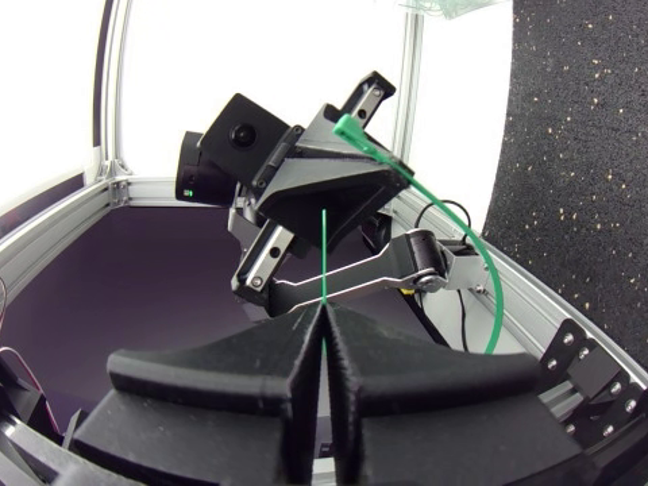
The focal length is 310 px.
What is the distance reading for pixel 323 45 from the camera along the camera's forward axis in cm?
63.9

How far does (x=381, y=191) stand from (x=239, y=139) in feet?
0.348

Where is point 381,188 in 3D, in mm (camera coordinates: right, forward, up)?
(21, 112, 20)

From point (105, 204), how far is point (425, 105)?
0.808 metres

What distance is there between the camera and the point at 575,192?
272 millimetres

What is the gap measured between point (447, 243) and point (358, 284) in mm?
165

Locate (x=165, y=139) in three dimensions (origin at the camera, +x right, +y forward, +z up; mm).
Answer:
(-398, 664, 254)

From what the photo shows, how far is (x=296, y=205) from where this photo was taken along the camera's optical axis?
153 mm

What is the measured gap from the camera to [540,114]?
0.312 meters

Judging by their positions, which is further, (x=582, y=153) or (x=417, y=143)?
(x=417, y=143)

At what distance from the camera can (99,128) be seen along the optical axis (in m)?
0.569

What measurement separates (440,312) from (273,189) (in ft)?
1.814

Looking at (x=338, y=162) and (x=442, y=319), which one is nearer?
(x=338, y=162)

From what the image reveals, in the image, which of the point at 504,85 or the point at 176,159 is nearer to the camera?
the point at 504,85

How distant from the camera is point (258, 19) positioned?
0.584 m

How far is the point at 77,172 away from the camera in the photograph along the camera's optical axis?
1.675 feet

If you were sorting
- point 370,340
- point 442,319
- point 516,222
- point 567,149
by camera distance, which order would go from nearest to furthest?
point 370,340
point 567,149
point 516,222
point 442,319

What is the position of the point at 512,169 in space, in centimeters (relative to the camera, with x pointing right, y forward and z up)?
(27.8, 38.3, 10.6)

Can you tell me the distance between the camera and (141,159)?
669 millimetres

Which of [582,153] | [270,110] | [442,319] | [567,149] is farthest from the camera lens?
[270,110]

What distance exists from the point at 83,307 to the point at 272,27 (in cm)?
86.8

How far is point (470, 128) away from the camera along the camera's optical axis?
49.1 centimetres

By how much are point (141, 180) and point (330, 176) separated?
2.345 ft
